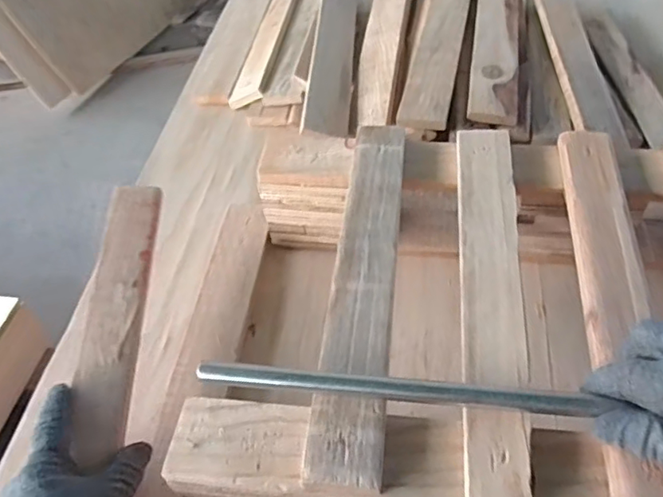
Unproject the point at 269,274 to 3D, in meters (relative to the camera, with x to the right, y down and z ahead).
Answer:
(-0.070, 0.029, 0.630)

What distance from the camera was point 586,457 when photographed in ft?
1.227

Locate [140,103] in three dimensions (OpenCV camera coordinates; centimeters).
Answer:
(-66.2, -50.3, 192.7)

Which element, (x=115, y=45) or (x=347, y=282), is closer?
(x=347, y=282)

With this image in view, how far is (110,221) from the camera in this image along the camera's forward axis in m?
0.585

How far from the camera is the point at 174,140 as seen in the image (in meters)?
0.787

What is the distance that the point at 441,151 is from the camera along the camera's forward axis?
22.10 inches

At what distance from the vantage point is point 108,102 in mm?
1930

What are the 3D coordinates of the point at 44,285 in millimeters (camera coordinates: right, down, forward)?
(-622, 80, 1218)

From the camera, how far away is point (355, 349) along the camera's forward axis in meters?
0.419

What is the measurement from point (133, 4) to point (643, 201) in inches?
82.92

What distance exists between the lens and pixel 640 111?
2.311 ft

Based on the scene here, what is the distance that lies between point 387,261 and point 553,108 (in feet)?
1.244

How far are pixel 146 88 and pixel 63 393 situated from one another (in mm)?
1696

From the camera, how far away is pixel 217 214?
70.2 centimetres

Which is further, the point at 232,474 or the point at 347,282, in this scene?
the point at 347,282

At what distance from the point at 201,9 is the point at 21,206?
970 millimetres

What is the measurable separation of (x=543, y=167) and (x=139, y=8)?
2.038 meters

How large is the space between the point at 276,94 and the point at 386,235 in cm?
40.5

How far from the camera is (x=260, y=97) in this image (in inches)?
31.55

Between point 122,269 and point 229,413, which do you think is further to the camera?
point 122,269

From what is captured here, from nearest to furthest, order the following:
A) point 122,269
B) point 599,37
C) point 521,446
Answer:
point 521,446, point 122,269, point 599,37

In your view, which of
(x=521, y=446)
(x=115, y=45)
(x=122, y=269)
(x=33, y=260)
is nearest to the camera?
(x=521, y=446)
